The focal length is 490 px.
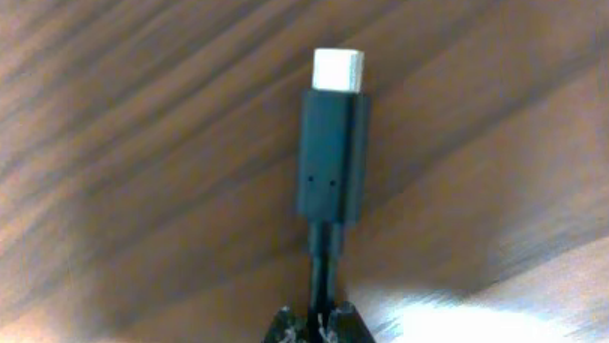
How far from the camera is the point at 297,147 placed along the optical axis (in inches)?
3.63

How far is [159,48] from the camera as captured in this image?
0.090 metres

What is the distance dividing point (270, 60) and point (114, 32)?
0.097 feet

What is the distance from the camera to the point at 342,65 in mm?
84

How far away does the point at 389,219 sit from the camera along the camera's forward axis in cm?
9.4

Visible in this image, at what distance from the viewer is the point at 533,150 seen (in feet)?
0.293

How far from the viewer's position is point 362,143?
8.7 cm

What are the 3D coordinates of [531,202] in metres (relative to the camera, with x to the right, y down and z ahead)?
(0.043, 0.006, 0.092)

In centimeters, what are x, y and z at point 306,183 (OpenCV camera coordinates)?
(0.0, 0.2, 8.8)

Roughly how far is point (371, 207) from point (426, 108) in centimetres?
2.1

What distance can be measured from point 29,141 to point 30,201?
0.041ft

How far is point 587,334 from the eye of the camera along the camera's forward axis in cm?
9.6

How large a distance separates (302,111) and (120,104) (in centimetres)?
3.5

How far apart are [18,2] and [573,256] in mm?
116

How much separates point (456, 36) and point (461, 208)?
0.104ft

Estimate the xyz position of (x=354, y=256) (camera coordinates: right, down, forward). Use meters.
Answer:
(0.010, 0.017, 0.096)

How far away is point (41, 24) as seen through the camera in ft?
0.298

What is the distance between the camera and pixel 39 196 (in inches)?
3.87
